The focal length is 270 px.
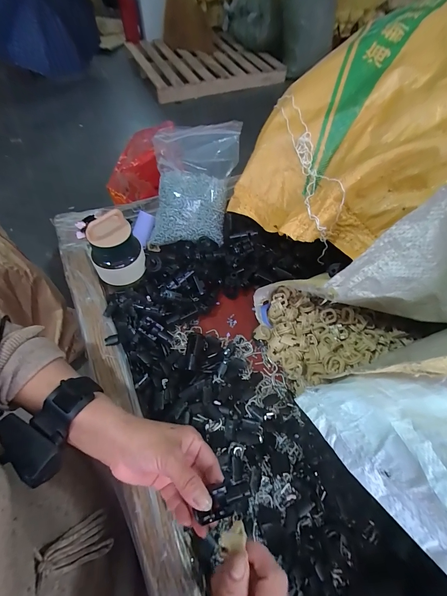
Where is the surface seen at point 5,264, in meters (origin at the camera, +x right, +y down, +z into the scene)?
(-0.585, -0.090, 0.726)

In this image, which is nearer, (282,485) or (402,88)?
(282,485)

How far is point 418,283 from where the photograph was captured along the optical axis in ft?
0.97

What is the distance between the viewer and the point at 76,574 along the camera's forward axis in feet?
0.91

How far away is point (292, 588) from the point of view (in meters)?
0.27

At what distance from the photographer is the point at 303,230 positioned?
38.1 cm

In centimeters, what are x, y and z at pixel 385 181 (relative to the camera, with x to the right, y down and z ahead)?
(21.8, -15.7, 36.4)

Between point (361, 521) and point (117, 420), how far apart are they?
289 millimetres

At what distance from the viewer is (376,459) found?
25.7 cm

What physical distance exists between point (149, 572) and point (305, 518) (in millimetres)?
173

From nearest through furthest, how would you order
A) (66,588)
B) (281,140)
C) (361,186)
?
(66,588) < (361,186) < (281,140)

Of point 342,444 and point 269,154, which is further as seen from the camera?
point 269,154

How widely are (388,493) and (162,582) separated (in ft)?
0.79

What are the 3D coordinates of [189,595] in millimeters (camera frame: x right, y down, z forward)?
(-34, 292, 266)

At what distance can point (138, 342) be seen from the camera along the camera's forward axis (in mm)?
395

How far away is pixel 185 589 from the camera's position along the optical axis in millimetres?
270

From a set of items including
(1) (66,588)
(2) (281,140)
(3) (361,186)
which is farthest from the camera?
(2) (281,140)

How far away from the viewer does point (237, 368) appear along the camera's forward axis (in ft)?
1.29

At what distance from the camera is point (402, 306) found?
0.33 m

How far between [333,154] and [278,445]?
0.44 meters

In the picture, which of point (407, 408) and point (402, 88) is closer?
point (407, 408)

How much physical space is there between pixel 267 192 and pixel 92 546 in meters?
0.53

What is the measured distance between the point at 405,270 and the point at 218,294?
0.27 metres
